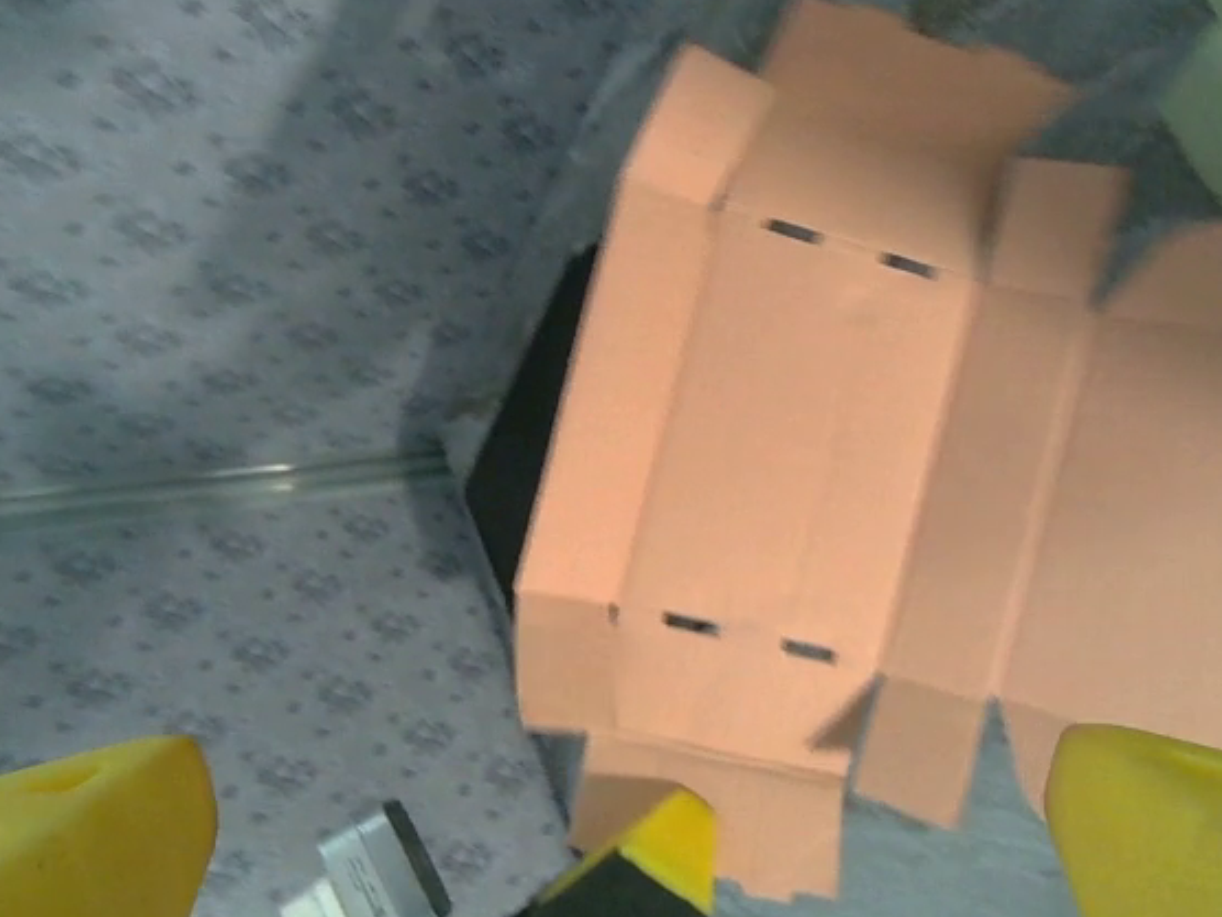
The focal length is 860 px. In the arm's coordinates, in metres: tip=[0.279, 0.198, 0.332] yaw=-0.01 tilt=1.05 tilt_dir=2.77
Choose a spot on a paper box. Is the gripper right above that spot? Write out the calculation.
Paper box: pixel (862, 449)
Where the gripper would land: right of the image
Gap right in the image ≈ -0.144 m
Gap up in the image ≈ 0.006 m
Image right, in the arm's axes = (cos(yaw), sin(yaw)) = (cos(-0.01), sin(-0.01)) = (1.000, -0.010)
Image up, in the arm's axes = (-sin(yaw), cos(yaw)) = (0.010, 1.000)
Move = gap right × image right + gap up × image up = -0.144 × (1.000, -0.010) + 0.006 × (0.010, 1.000) = (-0.144, 0.007) m
Target = tip + move = (0.279, 0.198) + (-0.144, 0.007) = (0.135, 0.205) m
Length of the move = √((-0.144)² + 0.007²) = 0.144 m
Lined up (within 0.02 m)? 0.144 ≥ 0.02, so no
